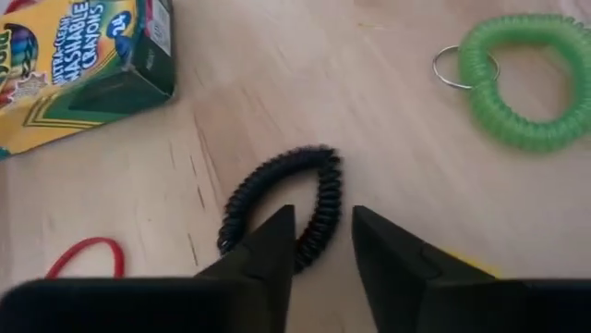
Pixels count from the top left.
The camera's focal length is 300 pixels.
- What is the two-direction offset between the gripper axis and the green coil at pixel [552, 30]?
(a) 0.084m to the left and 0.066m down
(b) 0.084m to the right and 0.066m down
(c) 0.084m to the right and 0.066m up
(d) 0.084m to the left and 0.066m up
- c
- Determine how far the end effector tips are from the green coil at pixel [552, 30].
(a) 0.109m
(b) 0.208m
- a
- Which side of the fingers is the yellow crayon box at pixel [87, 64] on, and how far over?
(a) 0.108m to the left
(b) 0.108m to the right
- a
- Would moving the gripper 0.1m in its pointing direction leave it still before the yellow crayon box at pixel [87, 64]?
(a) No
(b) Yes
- a
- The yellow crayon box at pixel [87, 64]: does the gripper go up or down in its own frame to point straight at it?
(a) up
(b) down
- a
